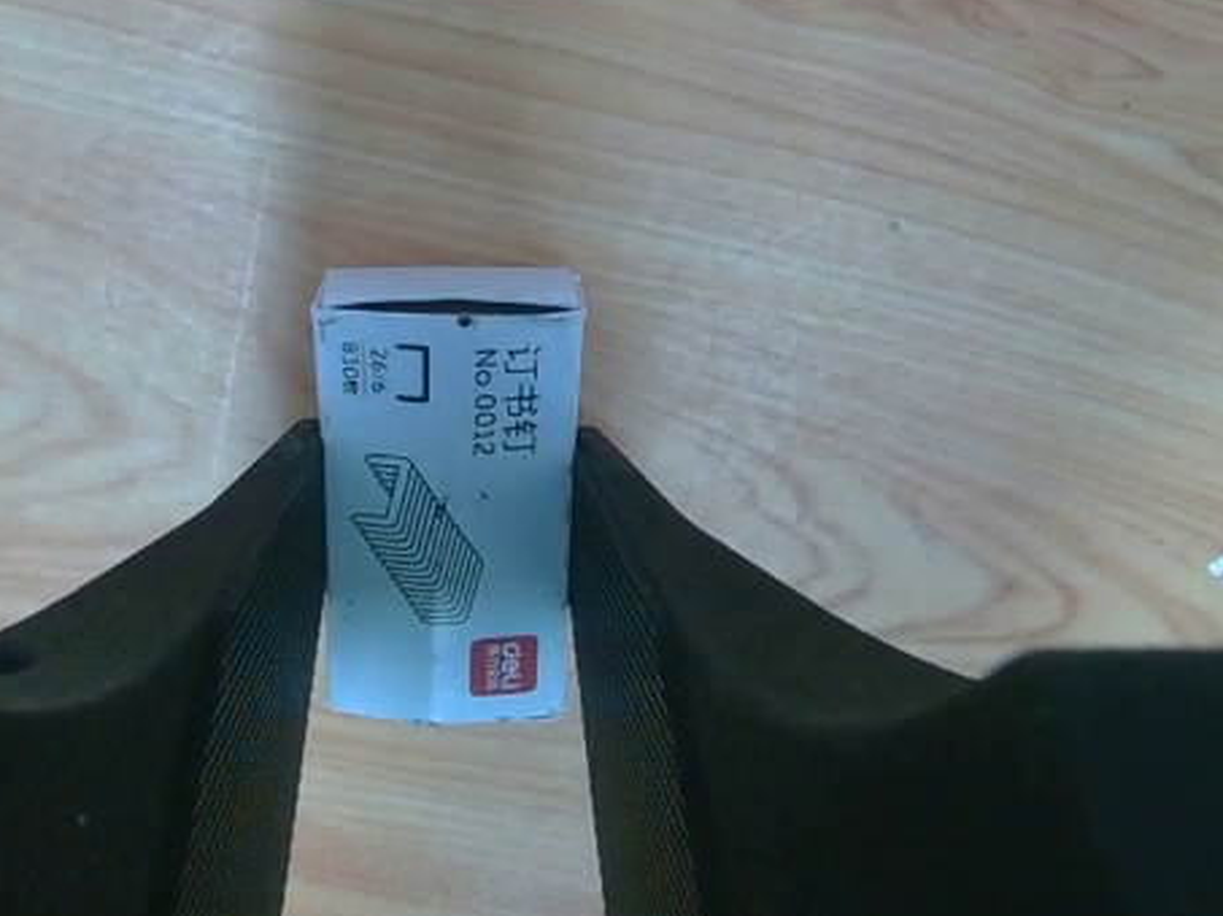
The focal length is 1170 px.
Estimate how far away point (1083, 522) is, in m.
0.155
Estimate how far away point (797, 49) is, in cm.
13.6
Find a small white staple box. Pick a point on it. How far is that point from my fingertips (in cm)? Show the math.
Where the fingertips would meet: at (444, 444), depth ~ 14.9 cm
Small white staple box: at (449, 341), depth ~ 12.9 cm
Ahead = object depth - fingertip depth = 12.9 - 14.9 = -2.0 cm
Right of the fingertips ~ 0.1 cm
Down from the fingertips ~ -1.4 cm
Straight-line distance = sqrt(ahead**2 + right**2 + down**2) = sqrt((-2.0)**2 + 0.1**2 + (-1.4)**2) = 2.4 cm
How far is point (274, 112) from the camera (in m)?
0.139
